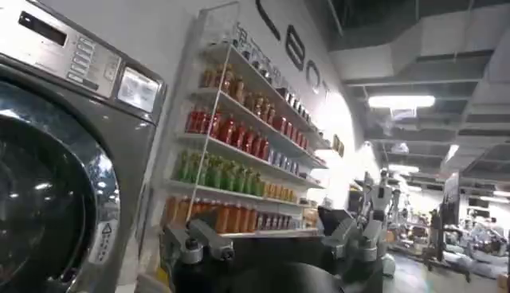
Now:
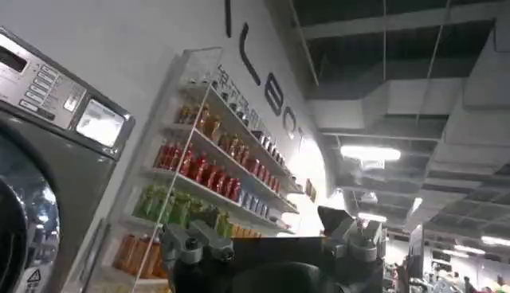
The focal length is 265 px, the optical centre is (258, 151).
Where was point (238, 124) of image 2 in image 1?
[262, 83]
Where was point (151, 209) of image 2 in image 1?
[187, 172]
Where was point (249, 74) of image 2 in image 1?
[267, 29]
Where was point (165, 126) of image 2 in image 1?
[191, 91]
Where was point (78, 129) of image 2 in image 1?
[119, 97]
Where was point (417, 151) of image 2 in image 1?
[453, 95]
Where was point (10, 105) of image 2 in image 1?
[59, 78]
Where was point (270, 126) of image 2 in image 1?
[293, 82]
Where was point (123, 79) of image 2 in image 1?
[145, 47]
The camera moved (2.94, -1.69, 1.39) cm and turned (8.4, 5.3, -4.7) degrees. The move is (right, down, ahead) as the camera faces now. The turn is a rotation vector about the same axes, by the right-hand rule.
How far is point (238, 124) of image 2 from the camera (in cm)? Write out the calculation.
Match in image 1: (262, 83)
Lens distortion: small
Corrected for the turn = (262, 83) rotated by (-8.4, -5.3, 4.7) degrees = (242, 123)
Disparity in x = 242 - 238 = 4 px, too small to triangulate
Estimated depth ≈ 221.6 cm
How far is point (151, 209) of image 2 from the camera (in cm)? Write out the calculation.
Match in image 1: (187, 172)
Lens distortion: small
Corrected for the turn = (187, 172) rotated by (-8.4, -5.3, 4.7) degrees = (155, 206)
Disparity in x = 155 - 151 = 4 px, too small to triangulate
Estimated depth ≈ 170.4 cm
